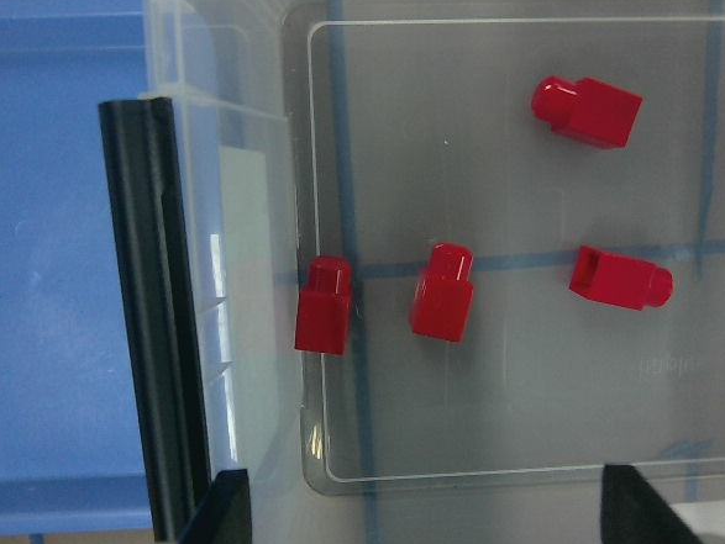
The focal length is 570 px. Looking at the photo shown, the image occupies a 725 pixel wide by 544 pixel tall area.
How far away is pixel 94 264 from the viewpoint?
1.245 feet

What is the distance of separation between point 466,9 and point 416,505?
33.7 cm

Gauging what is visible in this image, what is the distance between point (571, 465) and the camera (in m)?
0.408

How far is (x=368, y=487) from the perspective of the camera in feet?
1.339

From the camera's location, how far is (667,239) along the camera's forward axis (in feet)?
1.251

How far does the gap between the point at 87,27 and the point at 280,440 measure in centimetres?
26.7

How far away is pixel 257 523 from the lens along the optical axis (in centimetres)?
26.8

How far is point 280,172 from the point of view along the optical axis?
0.363 meters

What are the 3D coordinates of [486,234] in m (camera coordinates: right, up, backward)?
(0.082, 0.025, -0.380)

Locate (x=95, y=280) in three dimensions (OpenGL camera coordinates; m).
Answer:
(-0.175, -0.006, -0.381)

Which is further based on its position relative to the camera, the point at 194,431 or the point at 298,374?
the point at 298,374

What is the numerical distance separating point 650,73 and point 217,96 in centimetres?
28.1

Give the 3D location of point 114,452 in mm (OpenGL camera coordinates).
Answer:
(-172, -125, -402)

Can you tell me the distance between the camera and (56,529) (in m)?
0.385

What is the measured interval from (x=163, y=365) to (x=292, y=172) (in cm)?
19.5

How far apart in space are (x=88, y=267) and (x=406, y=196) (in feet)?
0.701

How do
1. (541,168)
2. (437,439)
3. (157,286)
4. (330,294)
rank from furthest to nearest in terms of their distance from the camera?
(437,439) > (541,168) > (330,294) > (157,286)

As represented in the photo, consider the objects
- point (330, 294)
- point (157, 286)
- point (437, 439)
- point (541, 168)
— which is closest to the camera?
point (157, 286)

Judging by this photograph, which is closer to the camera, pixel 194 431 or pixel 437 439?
pixel 194 431

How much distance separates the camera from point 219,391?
0.213m

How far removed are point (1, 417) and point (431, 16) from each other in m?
0.390

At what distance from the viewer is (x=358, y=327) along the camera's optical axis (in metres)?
0.389
